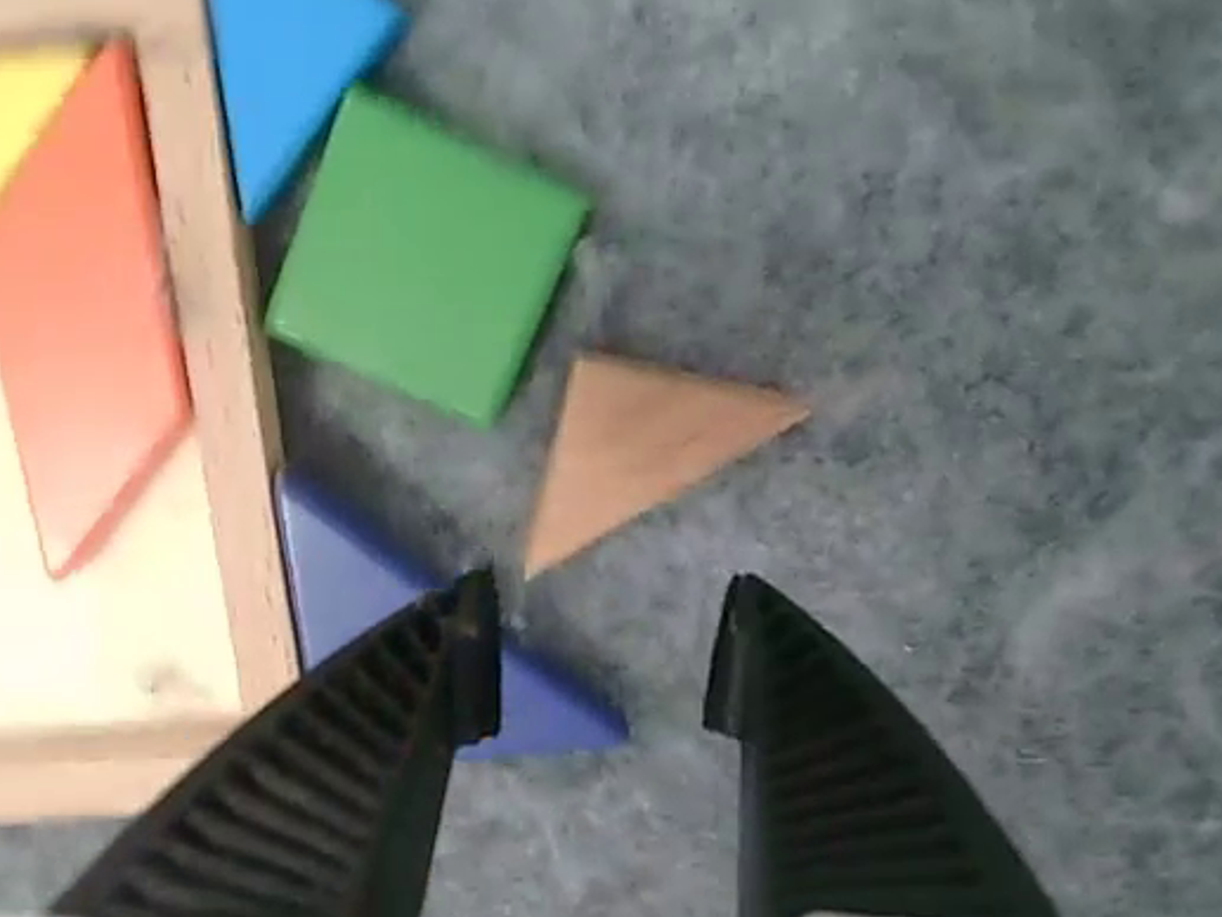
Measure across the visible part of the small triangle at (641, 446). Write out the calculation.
Physical size ≈ 2.5 cm
Edges: (589, 355), (671, 499)
Size in pixels = √((671 − 589)² + (499 − 355)²) = 166 px
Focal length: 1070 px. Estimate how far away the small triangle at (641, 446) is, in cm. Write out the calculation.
Depth = focal length × physical size / size in pixels = 1070 × 2.5 / 166 = 16.1 cm
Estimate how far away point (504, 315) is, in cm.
15.3
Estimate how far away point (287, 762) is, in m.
0.09
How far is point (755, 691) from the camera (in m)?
0.11
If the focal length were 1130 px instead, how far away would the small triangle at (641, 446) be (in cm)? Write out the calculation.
Depth = focal length × physical size / size in pixels = 1130 × 2.5 / 166 = 17.0 cm
